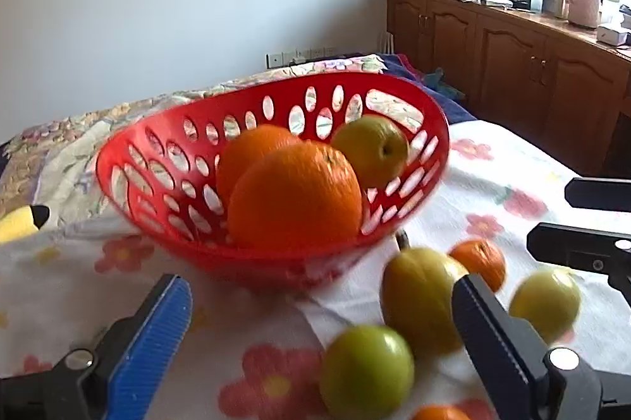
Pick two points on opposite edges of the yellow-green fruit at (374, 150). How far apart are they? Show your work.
True span ≈ 5.1 cm
Opposite edges: (352, 120), (395, 178)
Span in the image = √((395 - 352)² + (178 - 120)²) = 72 px
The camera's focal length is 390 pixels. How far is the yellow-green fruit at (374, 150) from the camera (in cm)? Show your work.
Distance = focal length × true span / span in the image = 390 × 5.1 / 72 = 27.6 cm
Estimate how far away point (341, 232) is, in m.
0.210
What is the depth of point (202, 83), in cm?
201.2
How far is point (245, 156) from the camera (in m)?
0.284
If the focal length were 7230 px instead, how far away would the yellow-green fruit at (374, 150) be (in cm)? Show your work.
Distance = focal length × true span / span in the image = 7230 × 5.1 / 72 = 512.1 cm
